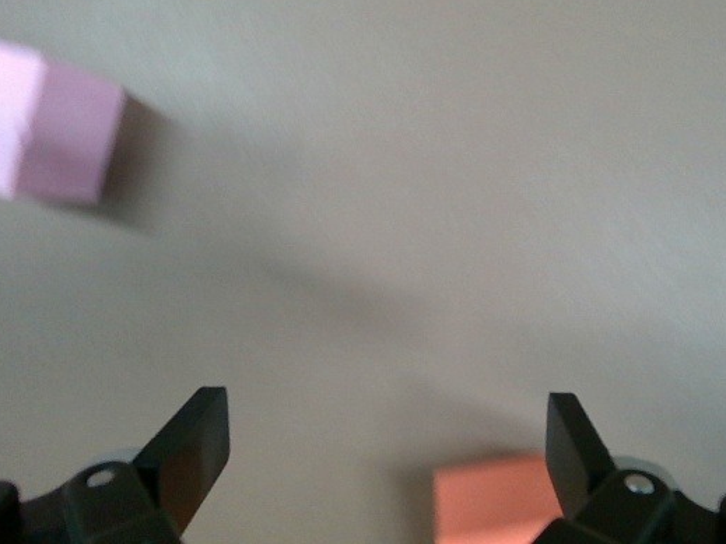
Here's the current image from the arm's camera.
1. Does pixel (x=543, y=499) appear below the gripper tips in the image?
yes
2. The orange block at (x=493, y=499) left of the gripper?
no
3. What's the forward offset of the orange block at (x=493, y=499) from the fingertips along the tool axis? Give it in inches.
3.4
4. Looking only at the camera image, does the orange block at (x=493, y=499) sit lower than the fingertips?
yes
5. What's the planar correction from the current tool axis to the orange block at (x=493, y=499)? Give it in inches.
1.7 right; 3.2 down
